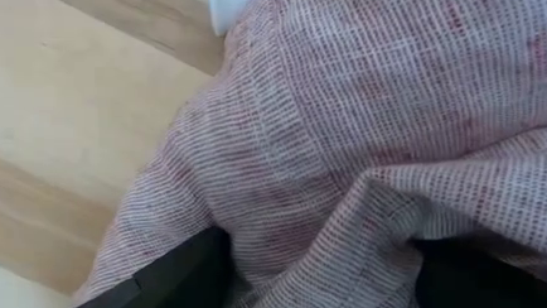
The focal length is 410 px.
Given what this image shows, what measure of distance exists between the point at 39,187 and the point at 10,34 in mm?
42

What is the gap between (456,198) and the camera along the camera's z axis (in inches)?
2.65

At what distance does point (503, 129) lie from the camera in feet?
0.260

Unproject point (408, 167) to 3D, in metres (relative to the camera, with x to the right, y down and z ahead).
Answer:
(0.025, 0.002, 0.074)

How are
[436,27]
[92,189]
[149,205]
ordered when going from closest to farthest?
[436,27] → [149,205] → [92,189]

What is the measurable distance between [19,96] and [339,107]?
0.090m

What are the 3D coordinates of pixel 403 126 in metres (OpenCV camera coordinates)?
(0.026, -0.005, 0.081)

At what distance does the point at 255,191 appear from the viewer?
0.090 metres

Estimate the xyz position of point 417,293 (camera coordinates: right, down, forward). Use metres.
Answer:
(0.036, 0.034, 0.097)

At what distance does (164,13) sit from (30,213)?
0.070 meters

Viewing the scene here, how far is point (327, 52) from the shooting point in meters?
0.081

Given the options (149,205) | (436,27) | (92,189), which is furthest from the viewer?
(92,189)

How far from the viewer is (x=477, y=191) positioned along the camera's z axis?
0.216ft

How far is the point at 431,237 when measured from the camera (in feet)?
0.272

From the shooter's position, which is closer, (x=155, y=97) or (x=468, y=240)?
(x=468, y=240)

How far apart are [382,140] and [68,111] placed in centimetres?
8.7

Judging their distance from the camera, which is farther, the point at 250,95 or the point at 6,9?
the point at 6,9

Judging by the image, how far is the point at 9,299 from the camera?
123 millimetres

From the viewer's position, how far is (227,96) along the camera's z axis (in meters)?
0.090

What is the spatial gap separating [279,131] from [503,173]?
4.2cm

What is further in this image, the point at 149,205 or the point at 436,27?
the point at 149,205

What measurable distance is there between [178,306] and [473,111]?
6.7 cm

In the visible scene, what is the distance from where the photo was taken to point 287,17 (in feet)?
0.279
